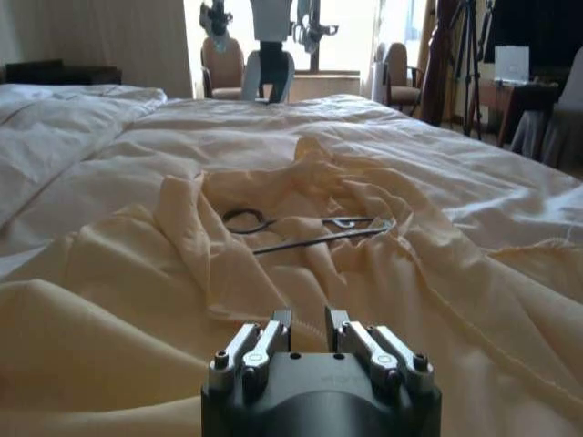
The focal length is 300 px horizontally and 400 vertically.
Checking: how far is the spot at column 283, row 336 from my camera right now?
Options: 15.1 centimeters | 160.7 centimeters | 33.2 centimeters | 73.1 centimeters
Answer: 15.1 centimeters
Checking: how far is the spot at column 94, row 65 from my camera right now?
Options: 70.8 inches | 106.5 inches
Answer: 106.5 inches
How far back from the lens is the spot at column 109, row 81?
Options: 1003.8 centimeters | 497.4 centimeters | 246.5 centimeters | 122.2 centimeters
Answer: 246.5 centimeters
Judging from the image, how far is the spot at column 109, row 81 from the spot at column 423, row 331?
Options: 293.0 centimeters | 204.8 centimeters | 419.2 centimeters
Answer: 293.0 centimeters
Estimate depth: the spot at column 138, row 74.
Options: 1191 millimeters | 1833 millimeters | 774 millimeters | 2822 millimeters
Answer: 2822 millimeters
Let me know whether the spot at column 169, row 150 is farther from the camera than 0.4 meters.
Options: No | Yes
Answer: Yes
